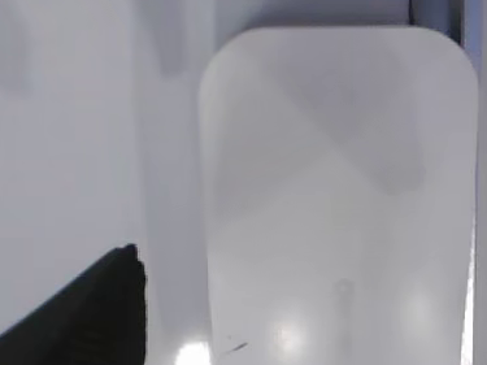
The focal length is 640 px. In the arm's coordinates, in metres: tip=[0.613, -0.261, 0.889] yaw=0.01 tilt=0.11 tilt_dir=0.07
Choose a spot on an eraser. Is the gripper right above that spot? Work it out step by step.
Eraser: at (338, 252)
Where the gripper would land: (306, 216)
Gap right in the image ≈ 0.007 m
Gap up in the image ≈ -0.009 m
Image right, in the arm's axes = (cos(yaw), sin(yaw)) = (cos(0.01), sin(0.01)) = (1.000, 0.010)
Image up, in the arm's axes = (-sin(yaw), cos(yaw)) = (-0.010, 1.000)
Move = gap right × image right + gap up × image up = 0.007 × (1.000, 0.010) + (-0.009) × (-0.010, 1.000) = (0.007, -0.009) m
New position = tip + move = (0.613, -0.261) + (0.007, -0.009) = (0.620, -0.270) m
Distance to move = √(0.007² + (-0.009)²) = 0.011 m
Lined up (within 0.02 m)? 0.011 < 0.02, so yes
